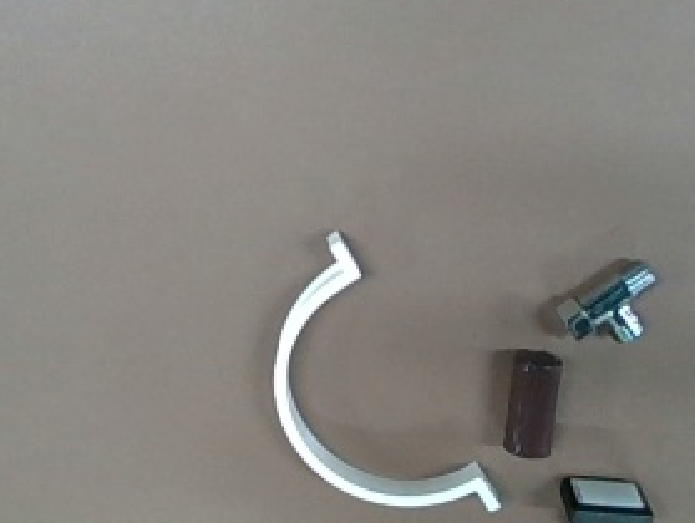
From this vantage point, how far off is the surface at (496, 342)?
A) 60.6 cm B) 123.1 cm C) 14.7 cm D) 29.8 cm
A)
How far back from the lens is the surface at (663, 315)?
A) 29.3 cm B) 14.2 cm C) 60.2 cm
C)
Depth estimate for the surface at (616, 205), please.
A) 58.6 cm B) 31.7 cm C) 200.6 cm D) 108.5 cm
A)
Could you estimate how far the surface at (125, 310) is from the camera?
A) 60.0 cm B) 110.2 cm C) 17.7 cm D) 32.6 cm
A)
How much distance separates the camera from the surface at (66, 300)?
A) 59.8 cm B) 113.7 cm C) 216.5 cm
A)
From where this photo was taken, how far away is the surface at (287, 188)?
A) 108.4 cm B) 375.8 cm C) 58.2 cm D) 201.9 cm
C)
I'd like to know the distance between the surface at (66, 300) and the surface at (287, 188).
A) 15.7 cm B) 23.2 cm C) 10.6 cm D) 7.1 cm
A)
